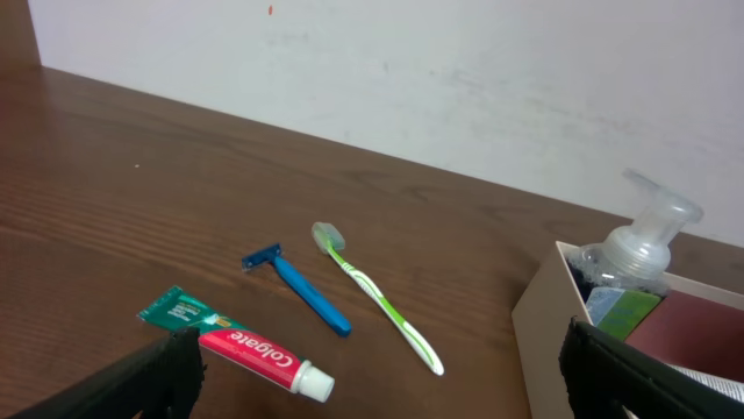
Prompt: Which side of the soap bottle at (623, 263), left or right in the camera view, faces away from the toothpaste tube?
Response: right

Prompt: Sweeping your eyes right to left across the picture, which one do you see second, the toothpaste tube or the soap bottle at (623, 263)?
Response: the toothpaste tube

